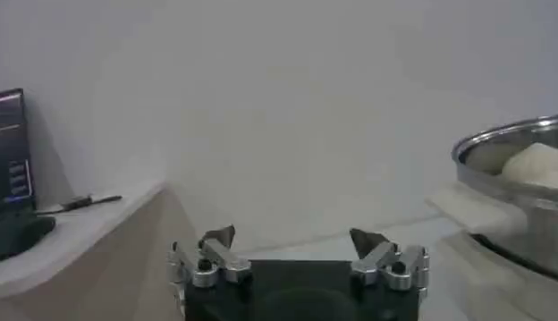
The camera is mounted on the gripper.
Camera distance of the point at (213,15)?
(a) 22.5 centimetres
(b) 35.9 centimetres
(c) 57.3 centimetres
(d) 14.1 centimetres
c
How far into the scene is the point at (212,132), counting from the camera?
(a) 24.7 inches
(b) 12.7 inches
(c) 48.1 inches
a
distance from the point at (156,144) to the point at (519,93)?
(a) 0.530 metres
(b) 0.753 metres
b
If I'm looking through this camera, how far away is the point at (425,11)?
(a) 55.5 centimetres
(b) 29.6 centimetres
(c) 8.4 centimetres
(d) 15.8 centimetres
a
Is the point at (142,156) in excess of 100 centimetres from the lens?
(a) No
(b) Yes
a
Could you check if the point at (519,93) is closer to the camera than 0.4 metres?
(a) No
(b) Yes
a
